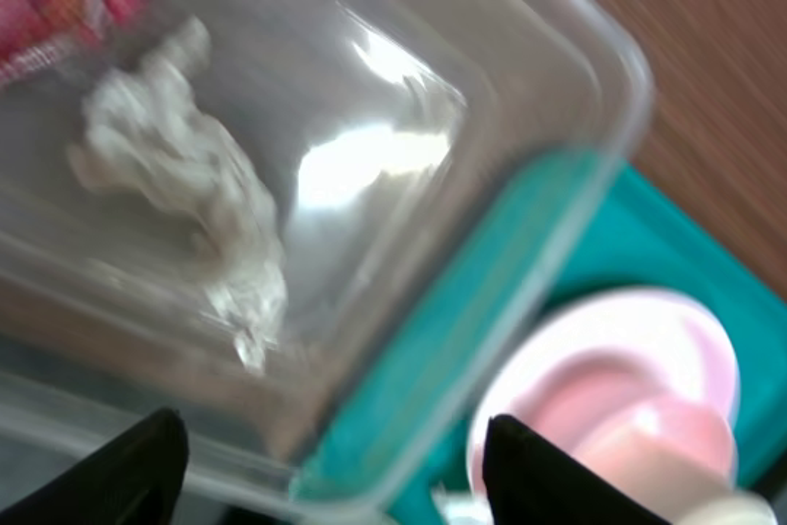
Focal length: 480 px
camera depth of the crumpled wad at <197, 197> (centimeters): 20.6
tool-frame up/down offset to the crumpled wad at <197, 197> (centimeters): 0.7 up
the crumpled wad at <197, 197> left-right offset (centimeters): 6.0 to the left
